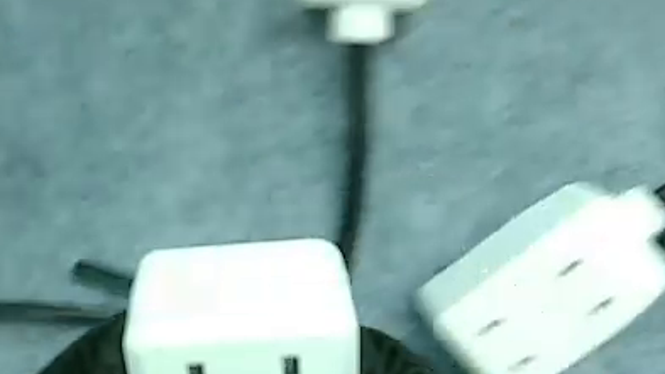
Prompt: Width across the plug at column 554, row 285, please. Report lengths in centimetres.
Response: 3.3 cm

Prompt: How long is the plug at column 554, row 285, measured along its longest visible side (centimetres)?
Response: 5.8 cm

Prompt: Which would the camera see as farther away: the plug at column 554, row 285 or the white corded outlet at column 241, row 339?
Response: the plug

